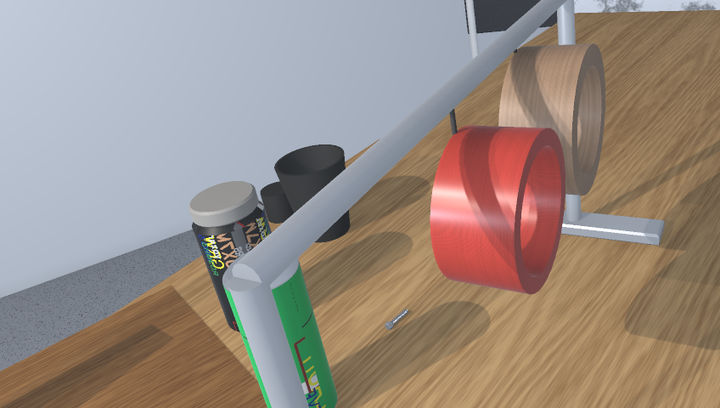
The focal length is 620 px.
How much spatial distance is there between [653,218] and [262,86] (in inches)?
93.17

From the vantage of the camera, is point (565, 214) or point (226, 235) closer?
point (226, 235)

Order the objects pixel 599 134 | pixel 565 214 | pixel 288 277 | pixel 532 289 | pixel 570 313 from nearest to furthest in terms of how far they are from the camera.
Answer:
1. pixel 532 289
2. pixel 288 277
3. pixel 599 134
4. pixel 570 313
5. pixel 565 214

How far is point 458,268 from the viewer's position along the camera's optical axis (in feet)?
1.16

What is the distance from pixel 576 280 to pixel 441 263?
24.8 centimetres

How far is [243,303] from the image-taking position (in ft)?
0.72

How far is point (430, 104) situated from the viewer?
0.33 metres

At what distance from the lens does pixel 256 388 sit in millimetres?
512

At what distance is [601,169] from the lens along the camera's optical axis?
0.72 meters

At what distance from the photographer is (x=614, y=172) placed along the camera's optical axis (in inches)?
28.00

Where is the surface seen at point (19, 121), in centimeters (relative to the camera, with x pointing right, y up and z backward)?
(-135.0, 32.9, -247.9)

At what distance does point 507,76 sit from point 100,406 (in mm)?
424

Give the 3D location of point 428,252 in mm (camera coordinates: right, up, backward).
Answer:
(70, -50, -640)

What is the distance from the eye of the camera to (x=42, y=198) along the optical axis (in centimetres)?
261.9

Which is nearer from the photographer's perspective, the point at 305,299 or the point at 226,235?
the point at 305,299

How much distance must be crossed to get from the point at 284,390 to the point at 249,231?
0.30 metres

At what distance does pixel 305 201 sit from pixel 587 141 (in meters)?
0.31

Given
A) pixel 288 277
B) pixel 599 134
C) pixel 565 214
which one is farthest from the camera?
pixel 565 214

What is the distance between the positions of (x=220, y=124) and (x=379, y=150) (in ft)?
8.55

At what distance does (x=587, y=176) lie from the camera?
44.4 cm

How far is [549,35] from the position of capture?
48.56 inches

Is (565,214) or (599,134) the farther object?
(565,214)

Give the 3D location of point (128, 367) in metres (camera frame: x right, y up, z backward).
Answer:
(-0.211, -0.149, -0.569)
